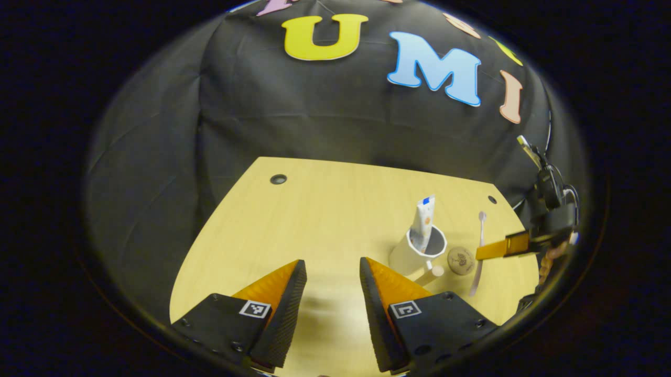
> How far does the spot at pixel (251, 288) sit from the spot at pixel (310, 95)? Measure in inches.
28.2 inches
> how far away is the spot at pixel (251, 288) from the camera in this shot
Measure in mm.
85 millimeters
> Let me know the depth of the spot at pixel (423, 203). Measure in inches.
9.2 inches
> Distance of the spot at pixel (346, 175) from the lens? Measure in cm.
60.0 centimeters
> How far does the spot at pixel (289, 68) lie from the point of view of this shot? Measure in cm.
50.4 centimeters
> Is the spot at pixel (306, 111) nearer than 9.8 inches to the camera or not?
no
